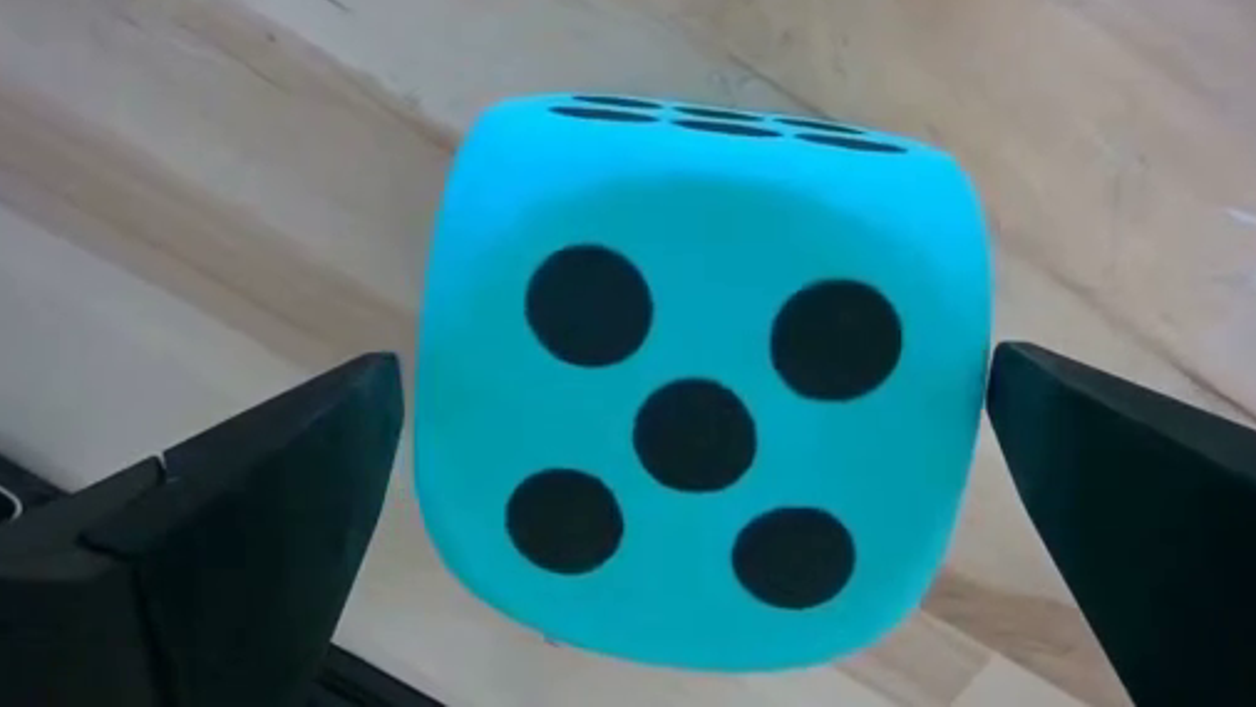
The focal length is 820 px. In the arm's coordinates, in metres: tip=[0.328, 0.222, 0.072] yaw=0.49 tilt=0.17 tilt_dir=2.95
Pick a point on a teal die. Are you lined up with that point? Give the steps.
Teal die: pixel (693, 385)
Going straight down, the gripper lands at: (719, 395)
Error right in the picture ≈ -0.004 m
Error up in the picture ≈ 0.002 m
Picture right, in the arm's axes = (cos(yaw), sin(yaw)) = (cos(0.49), sin(0.49)) = (0.882, 0.471)
Picture up, in the arm's axes = (-sin(yaw), cos(yaw)) = (-0.471, 0.882)
Move = error right × picture right + error up × picture up = -0.004 × (0.882, 0.471) + 0.002 × (-0.471, 0.882) = (-0.004, 0.000) m
Target = tip + move = (0.328, 0.222) + (-0.004, 0.000) = (0.324, 0.222) m
Length of the move = √((-0.004)² + 0.000²) = 0.004 m
Lined up (within 0.02 m)? 0.004 < 0.02, so yes
